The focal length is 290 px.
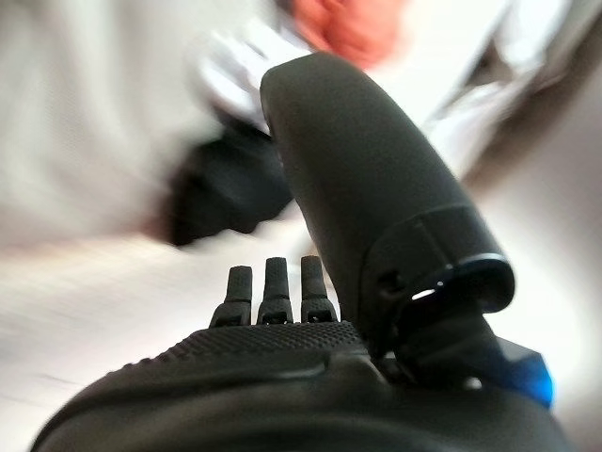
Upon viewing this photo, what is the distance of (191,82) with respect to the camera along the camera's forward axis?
367mm

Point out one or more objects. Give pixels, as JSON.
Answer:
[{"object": "black cloth", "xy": [225, 192]}]
